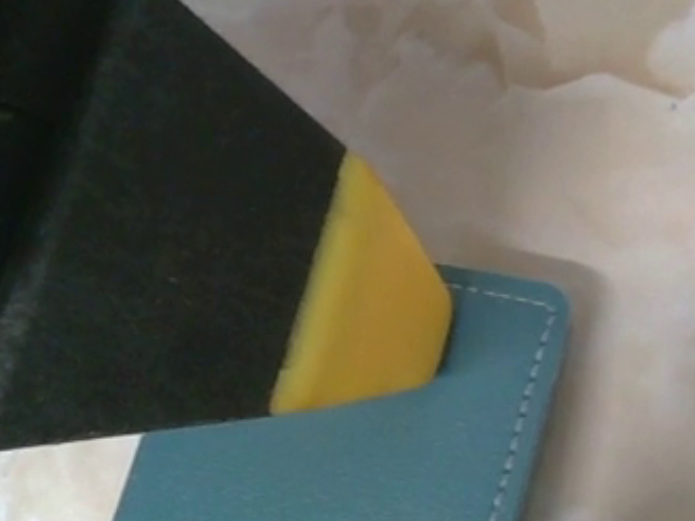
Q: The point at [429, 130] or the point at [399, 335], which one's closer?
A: The point at [399, 335].
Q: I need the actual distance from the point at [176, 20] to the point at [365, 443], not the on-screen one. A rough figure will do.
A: About 7 cm.
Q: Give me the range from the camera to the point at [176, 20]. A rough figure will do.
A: About 10 cm.
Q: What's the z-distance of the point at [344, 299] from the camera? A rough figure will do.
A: About 11 cm.
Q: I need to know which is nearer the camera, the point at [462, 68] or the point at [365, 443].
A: The point at [365, 443].
